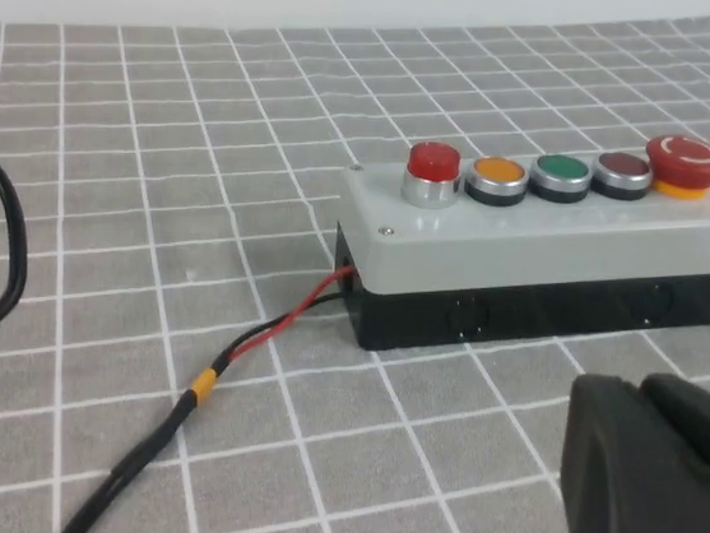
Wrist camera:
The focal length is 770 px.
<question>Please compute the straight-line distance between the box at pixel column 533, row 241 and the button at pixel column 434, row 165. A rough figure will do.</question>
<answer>distance from the box at pixel column 533, row 241 to the button at pixel column 434, row 165 is roughly 0.06 m</answer>
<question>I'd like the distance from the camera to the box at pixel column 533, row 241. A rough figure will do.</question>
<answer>Along the camera's viewing axis, the box at pixel column 533, row 241 is 0.36 m out.</answer>
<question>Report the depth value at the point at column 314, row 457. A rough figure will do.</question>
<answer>The point at column 314, row 457 is at a depth of 0.32 m.</answer>
